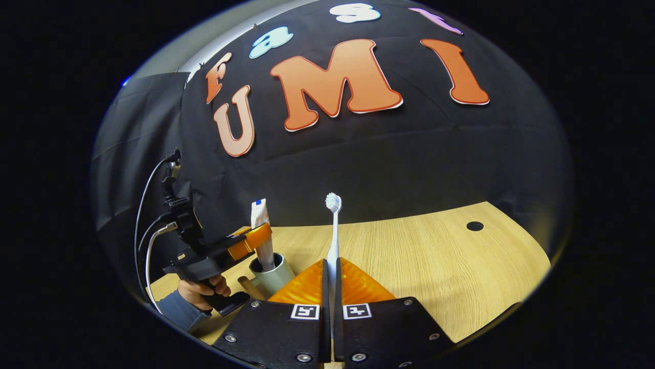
- Along the viewing direction, how far away is point (235, 226)?
(A) 456mm
(B) 786mm
(C) 265mm
(D) 153mm
- (B) 786mm
- Distance from camera to point (278, 170) minus distance to point (426, 173): what is it?
(A) 725mm
(B) 336mm
(C) 156mm
- (C) 156mm
- Which is further off, point (460, 193) or point (275, 165)?
(A) point (275, 165)
(B) point (460, 193)
- (A) point (275, 165)
- Work out how far point (456, 225) is from the camera's viewpoint.
(A) 330mm
(B) 160mm
- (A) 330mm
- Find the distance between point (249, 102) and the camera.
(A) 719mm
(B) 481mm
- (B) 481mm
- Estimate how far point (426, 173) lies from point (460, 193) in the physical scene.
(A) 146mm
(B) 38mm
(C) 287mm
(D) 75mm
- (A) 146mm
